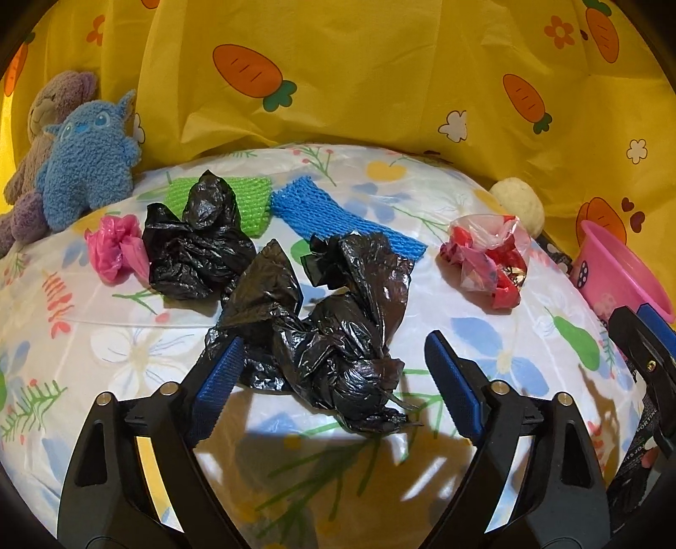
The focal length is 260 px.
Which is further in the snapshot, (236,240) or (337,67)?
(337,67)

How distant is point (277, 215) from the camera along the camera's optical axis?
0.269 m

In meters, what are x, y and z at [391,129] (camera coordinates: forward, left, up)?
(0.375, -0.094, 0.232)

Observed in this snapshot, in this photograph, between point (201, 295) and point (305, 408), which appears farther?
point (201, 295)

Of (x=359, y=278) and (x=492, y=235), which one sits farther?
(x=492, y=235)

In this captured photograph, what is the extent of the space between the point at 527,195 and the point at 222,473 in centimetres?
56.6

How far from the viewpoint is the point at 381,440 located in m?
0.116

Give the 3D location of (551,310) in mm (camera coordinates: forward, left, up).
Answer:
(201, -232, -44)

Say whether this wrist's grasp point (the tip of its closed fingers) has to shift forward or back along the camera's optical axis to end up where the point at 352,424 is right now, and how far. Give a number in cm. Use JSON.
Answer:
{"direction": "back", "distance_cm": 1.8}

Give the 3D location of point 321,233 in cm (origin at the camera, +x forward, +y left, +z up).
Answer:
(24.3, 1.3, 3.4)

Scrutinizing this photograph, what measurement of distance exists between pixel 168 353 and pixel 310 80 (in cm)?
41.6

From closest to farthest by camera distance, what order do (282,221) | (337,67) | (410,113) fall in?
(282,221)
(337,67)
(410,113)

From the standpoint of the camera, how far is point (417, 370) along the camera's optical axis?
5.95 inches

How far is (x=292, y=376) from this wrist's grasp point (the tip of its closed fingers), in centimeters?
3.1

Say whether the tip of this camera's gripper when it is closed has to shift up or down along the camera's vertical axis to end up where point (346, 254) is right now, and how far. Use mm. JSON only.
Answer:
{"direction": "up", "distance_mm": 43}

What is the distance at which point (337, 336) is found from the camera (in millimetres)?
118

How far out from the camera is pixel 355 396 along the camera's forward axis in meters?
0.105

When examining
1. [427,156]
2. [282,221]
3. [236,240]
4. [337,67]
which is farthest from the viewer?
[427,156]

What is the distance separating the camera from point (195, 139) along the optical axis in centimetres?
31.0

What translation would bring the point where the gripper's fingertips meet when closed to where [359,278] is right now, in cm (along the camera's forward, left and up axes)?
(0.6, -1.3, 3.0)

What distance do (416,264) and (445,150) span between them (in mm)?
303

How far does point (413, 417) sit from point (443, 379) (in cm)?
5.5

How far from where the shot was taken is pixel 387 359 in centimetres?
11.8

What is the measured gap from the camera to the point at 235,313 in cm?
13.5

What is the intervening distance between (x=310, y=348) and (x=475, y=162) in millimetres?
488

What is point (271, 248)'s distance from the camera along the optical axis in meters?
0.140
